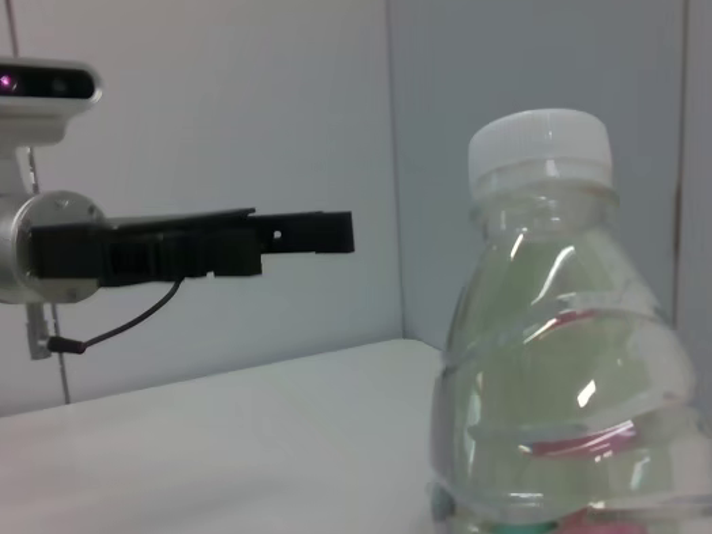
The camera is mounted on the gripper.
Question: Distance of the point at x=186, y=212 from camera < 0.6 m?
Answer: No

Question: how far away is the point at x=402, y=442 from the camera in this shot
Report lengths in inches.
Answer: Roughly 26.5 in

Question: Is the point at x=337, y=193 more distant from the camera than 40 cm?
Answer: Yes

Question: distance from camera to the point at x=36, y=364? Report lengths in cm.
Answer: Roughly 78.5 cm

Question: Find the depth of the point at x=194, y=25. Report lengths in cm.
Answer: Roughly 79.1 cm

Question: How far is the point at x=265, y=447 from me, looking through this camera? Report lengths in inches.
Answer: Roughly 26.5 in

